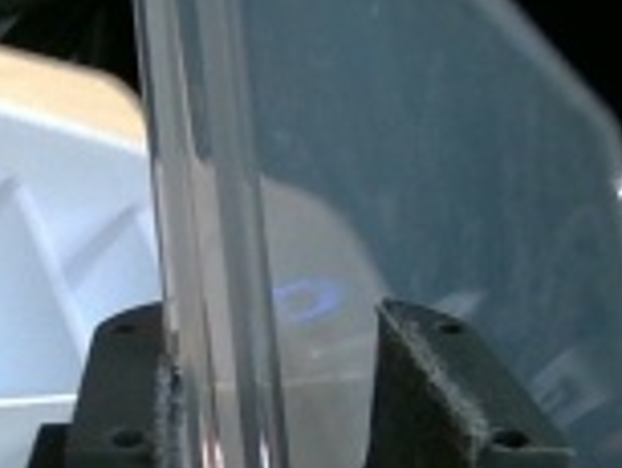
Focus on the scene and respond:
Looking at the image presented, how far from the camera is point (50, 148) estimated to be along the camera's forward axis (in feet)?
0.88

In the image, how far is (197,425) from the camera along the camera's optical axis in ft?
0.29

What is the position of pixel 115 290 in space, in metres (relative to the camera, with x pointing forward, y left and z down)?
(0.324, 0.073, 0.021)

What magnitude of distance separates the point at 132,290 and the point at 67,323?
72 mm

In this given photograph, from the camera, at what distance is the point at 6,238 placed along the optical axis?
0.27m

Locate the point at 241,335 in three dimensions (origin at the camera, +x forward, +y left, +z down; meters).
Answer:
(0.091, 0.007, 0.011)

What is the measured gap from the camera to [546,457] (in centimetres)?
7.3

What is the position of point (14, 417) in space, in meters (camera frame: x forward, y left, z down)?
(0.218, 0.076, 0.047)

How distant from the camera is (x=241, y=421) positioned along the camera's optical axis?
0.288ft

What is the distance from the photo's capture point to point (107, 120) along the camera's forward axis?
0.47 metres

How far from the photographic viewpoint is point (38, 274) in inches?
10.28

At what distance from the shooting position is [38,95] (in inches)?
16.67

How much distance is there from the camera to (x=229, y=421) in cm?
8.7
